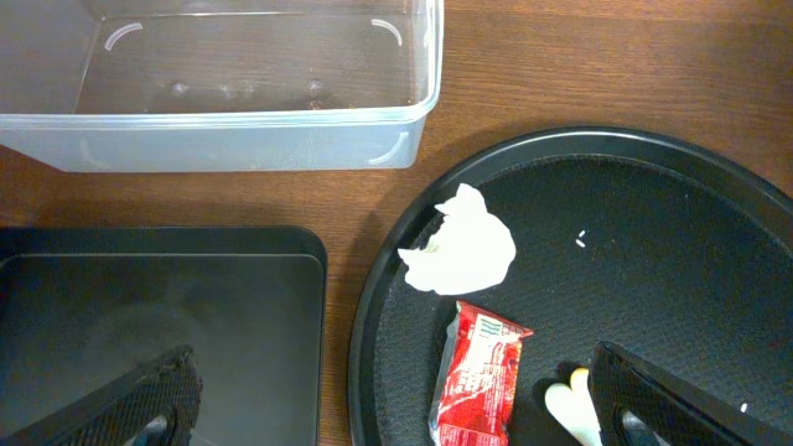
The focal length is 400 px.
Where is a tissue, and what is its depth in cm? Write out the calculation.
Pixel: (465, 242)
Opposite edges: (415, 289), (498, 218)
Size in the image = √((498 − 415)² + (289 − 218)²) = 109 px
Actual size ≈ 7.4 cm
Distance from the camera = focal length × actual size ÷ size in the image = 400 × 7.4 ÷ 109 = 27.2 cm
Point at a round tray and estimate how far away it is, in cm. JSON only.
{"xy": [694, 249], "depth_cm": 30.1}
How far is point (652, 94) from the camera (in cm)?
34.9
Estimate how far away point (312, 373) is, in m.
0.275
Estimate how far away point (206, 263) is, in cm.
30.2
